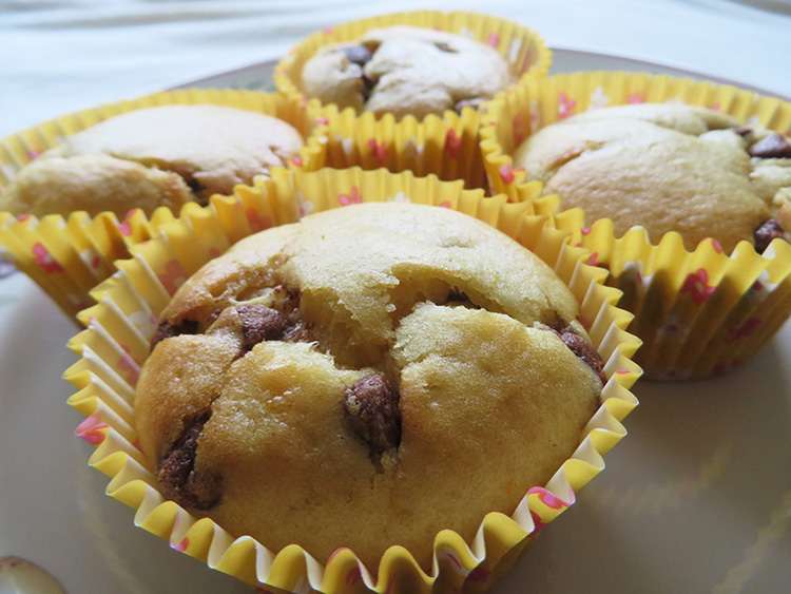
Farther one, the pleated paper liner located at column 411, row 133 or the chocolate chip located at column 185, row 471?
[A] the chocolate chip
[B] the pleated paper liner
-> B
Farther one, the point at column 746, row 51 or the chocolate chip muffin located at column 366, row 380?
[A] the point at column 746, row 51
[B] the chocolate chip muffin located at column 366, row 380
-> A
Farther one, the point at column 592, row 58 or the point at column 771, row 355?
[A] the point at column 592, row 58
[B] the point at column 771, row 355
-> A
Next, the distance between the chocolate chip located at column 185, row 471 and the pleated paper liner located at column 411, row 133.
[A] 67 millimetres
[B] 45 millimetres
[C] 99 millimetres
[D] 31 millimetres
-> C
Give the 3D distance separating the chocolate chip muffin located at column 366, row 380 and the point at column 165, row 250.
[A] 53 millimetres
[B] 35 millimetres
-> A
